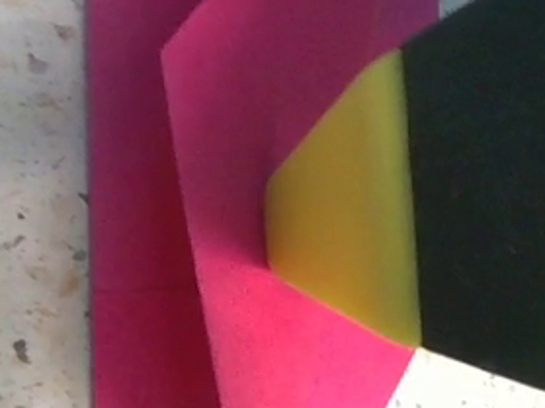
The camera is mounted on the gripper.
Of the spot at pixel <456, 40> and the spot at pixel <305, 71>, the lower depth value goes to the spot at pixel <456, 40>.
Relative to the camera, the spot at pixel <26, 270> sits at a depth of 4.6in.
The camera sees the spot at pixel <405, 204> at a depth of 3.6in.
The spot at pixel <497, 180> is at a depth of 3.3in.
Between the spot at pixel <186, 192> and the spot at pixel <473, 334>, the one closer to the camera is the spot at pixel <473, 334>.
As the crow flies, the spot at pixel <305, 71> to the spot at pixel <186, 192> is 1.5in.
